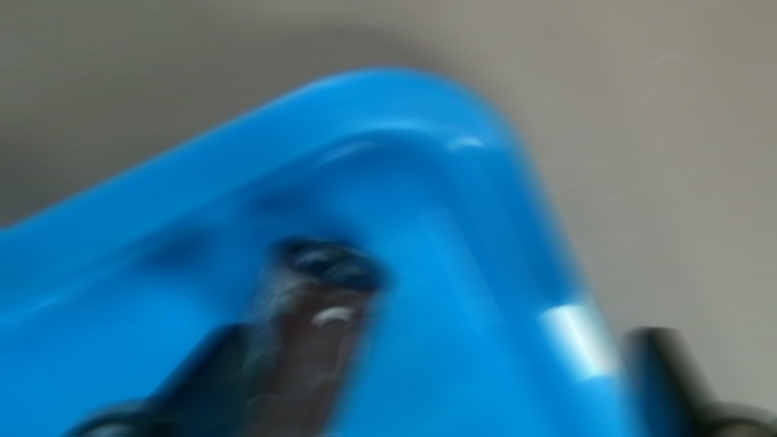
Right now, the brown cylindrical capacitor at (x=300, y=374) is 3.6 cm from the gripper tips.
